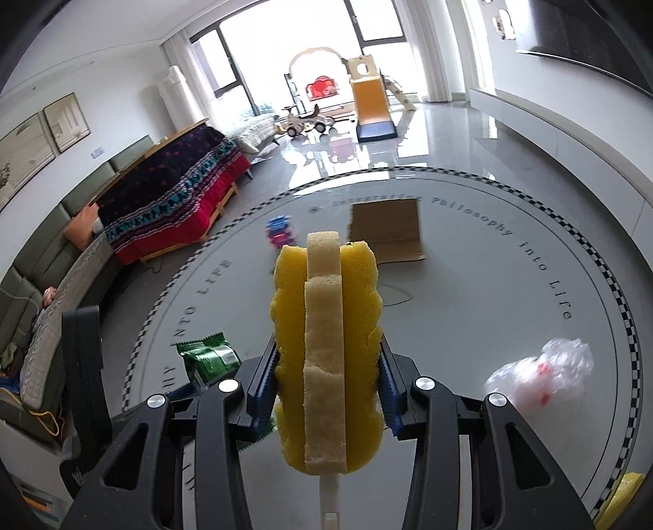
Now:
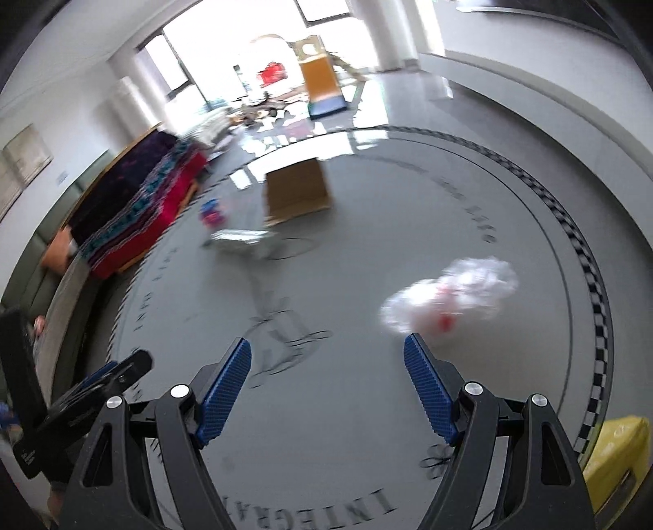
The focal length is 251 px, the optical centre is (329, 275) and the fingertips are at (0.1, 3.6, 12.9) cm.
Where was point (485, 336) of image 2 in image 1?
[569, 412]
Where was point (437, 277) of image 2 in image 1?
[538, 356]
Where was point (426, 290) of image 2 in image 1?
[531, 368]
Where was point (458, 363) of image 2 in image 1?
[546, 435]
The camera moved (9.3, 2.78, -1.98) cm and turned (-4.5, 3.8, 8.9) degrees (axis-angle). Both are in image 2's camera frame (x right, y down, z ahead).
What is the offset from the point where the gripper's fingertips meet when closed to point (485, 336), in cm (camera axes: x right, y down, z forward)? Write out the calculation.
Match in image 1: (569, 412)
Lens distortion: too large to triangulate
Estimated depth ≈ 17.8 cm
Right of the camera ≈ 13.2 cm
Down from the camera ≈ 5.1 cm
From the fingertips = (right, down, depth) − fingertips = (13.2, 5.1, 17.8) − (0.1, 3.6, 12.9) = (13.1, 1.5, 4.9) cm
Would the fingertips close on that exact spot? no
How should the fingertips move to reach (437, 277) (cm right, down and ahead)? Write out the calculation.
Match in image 1: (538, 356)
Lens distortion: too large to triangulate
Estimated depth ≈ 22.5 cm
Right of the camera ≈ 10.4 cm
Down from the camera ≈ 0.2 cm
From the fingertips = (right, down, depth) − fingertips = (10.4, 0.2, 22.5) − (0.1, 3.6, 12.9) = (10.3, -3.4, 9.6) cm
Would the fingertips close on that exact spot? no
